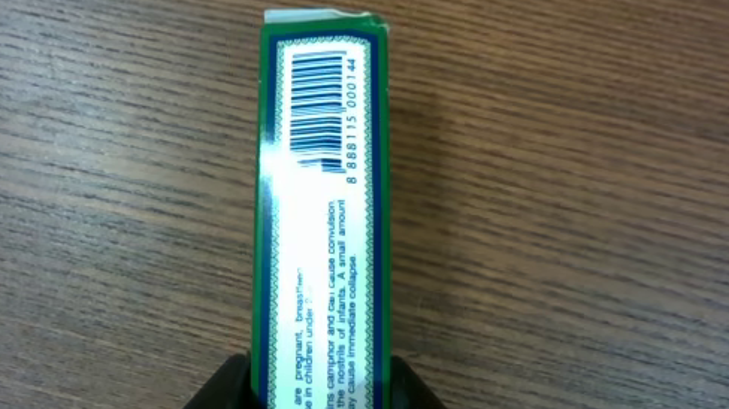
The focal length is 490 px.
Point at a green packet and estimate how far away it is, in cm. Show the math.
Position in the image: (323, 217)
Opposite edges: (256, 239), (389, 239)
Size in the image = 389 − 256 = 133 px
Actual size ≈ 2.3 cm
Depth = focal length × actual size ÷ size in the image = 490 × 2.3 ÷ 133 = 8.5 cm
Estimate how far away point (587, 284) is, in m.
0.118
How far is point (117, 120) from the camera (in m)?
0.126
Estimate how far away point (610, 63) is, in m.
0.123
